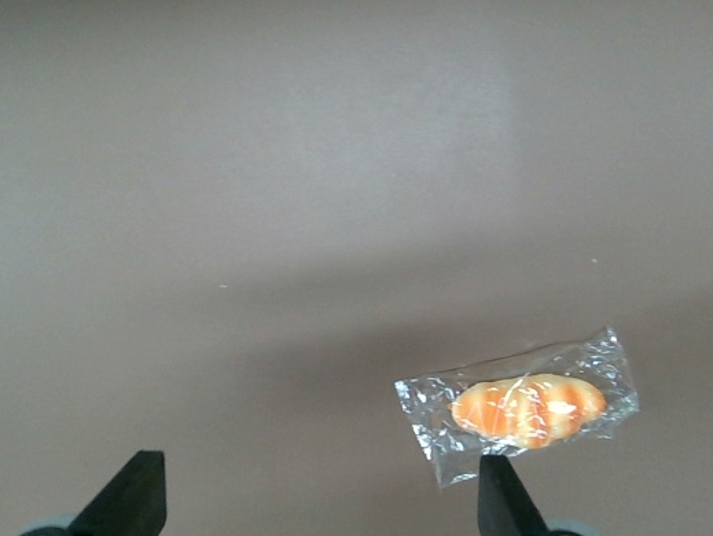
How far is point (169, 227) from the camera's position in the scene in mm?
486

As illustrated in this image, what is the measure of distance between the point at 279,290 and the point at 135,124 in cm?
19.7

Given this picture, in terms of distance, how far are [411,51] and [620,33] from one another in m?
0.179

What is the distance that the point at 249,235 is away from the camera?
485 mm

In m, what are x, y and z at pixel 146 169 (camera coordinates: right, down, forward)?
(-0.190, -0.089, 0.480)

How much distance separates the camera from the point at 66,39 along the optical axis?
0.468 meters

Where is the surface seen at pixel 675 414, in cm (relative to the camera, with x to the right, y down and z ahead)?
(29.6, 13.6, 49.2)

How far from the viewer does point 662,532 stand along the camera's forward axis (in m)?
0.506

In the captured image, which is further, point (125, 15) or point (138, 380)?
point (138, 380)

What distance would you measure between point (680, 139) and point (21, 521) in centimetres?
71.7

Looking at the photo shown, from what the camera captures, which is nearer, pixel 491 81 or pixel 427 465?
pixel 491 81

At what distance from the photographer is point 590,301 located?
481mm

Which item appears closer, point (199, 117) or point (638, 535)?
point (199, 117)

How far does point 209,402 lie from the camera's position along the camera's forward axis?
19.93 inches

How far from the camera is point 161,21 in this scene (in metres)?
0.463

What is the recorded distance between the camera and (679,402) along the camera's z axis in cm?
49.0

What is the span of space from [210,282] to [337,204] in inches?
5.41
